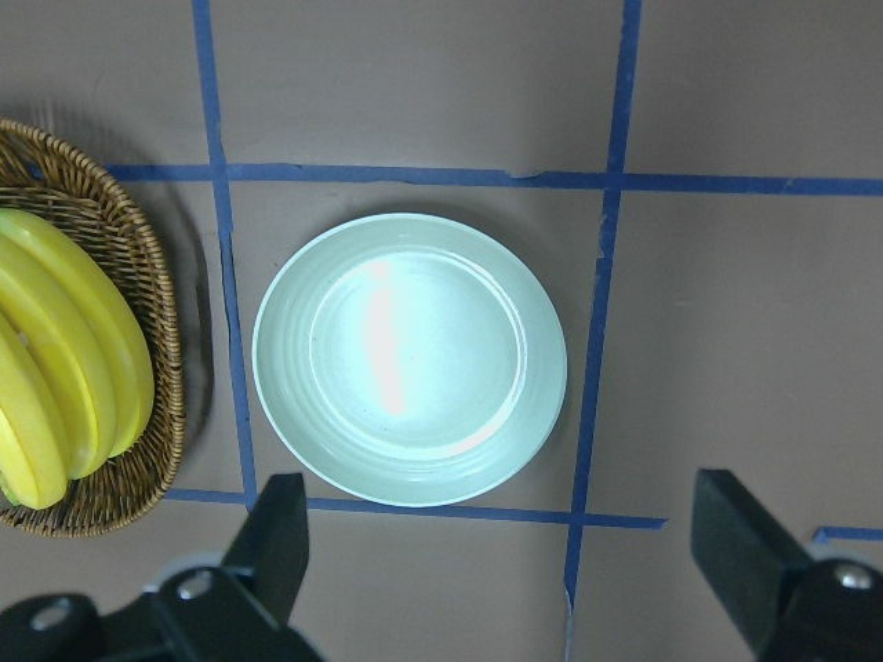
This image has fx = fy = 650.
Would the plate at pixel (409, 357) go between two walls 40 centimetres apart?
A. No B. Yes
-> B
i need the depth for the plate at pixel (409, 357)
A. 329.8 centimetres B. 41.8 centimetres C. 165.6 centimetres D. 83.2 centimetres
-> B
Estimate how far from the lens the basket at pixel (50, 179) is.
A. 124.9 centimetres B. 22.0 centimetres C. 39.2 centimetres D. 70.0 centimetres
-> C
